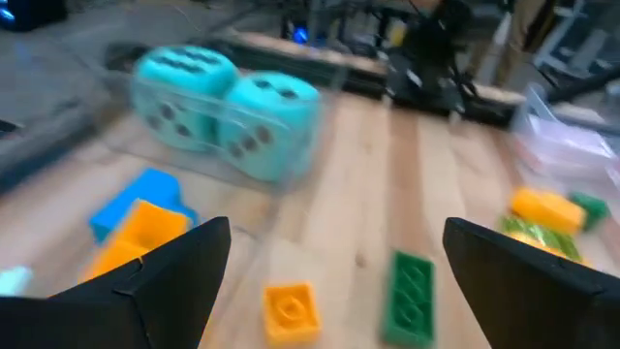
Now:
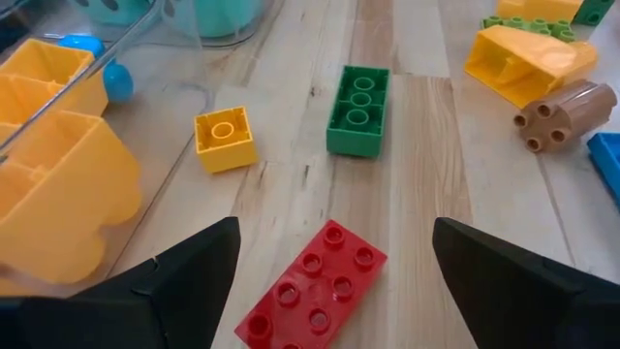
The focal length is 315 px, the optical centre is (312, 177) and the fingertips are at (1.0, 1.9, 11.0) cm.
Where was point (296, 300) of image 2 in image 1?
out of view
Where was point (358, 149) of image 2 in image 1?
[408, 344]
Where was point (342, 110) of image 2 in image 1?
[397, 301]
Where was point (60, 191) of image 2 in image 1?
out of view
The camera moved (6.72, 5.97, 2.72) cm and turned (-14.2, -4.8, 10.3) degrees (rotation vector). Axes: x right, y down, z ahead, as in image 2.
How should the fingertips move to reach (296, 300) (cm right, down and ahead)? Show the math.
Same point in image 1: out of view, so can't triangulate
Estimated depth ≈ 12.6 cm
Right of the camera = (x - centre x) · depth / focal length = (296 - 312) · 12.6 / 315 = -0.6 cm
Down from the camera = (y - centre y) · depth / focal length = (300 - 177) · 12.6 / 315 = 4.9 cm
Offset = (right, down, depth) - fingertips = (-0.6, 4.9, 12.6) - (1.0, 1.9, 11.0) = (-1.6, 3.0, 1.6) cm
Is that point where the fingertips would close? no
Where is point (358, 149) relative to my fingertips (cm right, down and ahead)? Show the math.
Same point in image 1: (408, 344)
Lens distortion: small
Without the rotation = (408, 344) rotated by (14.2, 4.8, -10.3) degrees = (448, 238)
Parallax in x = 448 - 358 = 90 px
Pixels from centre = 448 - 312 = 136 px
Depth = (focal length · move right - pixels from centre · move ahead) / parallax = (315 · 6.72 - 136 · 2.72) / 90 = (2116.8 - 369.92) / 90 = 1746.88 / 90 = 19.4 cm
Right of the camera = (x - centre x) · depth / focal length = (358 - 312) · 19.4 / 315 = 2.8 cm
Down from the camera = (y - centre y) · depth / focal length = (149 - 177) · 19.4 / 315 = -1.7 cm
Offset = (right, down, depth) - fingertips = (2.8, -1.7, 19.4) - (1.0, 1.9, 11.0) = (1.8, -3.6, 8.4) cm
Is that point where the fingertips would close? no
